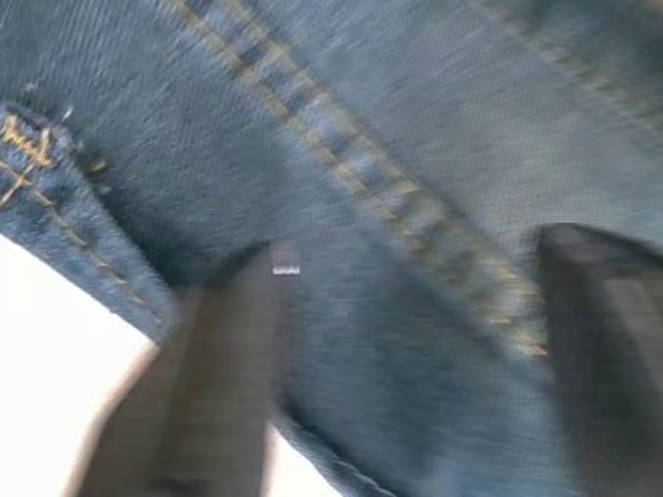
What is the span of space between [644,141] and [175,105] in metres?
0.086

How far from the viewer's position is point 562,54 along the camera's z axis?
126 mm

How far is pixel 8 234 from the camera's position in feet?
0.439

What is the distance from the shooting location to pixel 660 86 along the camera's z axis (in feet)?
0.402

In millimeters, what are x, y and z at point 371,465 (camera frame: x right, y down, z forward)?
(8, 40, 131)

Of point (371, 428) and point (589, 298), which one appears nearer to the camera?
point (589, 298)

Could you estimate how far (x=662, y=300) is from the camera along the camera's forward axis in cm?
6.8

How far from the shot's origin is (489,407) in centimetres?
12.5

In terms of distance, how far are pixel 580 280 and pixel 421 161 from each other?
2.32 inches

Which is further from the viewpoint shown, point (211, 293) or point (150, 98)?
point (150, 98)

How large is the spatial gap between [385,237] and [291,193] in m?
0.019

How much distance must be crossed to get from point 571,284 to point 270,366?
3.5 cm

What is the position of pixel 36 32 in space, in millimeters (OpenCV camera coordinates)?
(-55, -40, 133)

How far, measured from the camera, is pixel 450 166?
0.129m

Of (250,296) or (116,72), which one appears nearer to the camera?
(250,296)

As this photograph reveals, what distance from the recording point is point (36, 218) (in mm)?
139

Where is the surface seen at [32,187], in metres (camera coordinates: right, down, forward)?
(-0.056, -0.012, 0.135)

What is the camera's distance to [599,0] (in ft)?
0.402

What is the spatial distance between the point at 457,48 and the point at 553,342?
0.210 feet

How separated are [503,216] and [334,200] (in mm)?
31

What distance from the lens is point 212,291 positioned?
0.264 ft
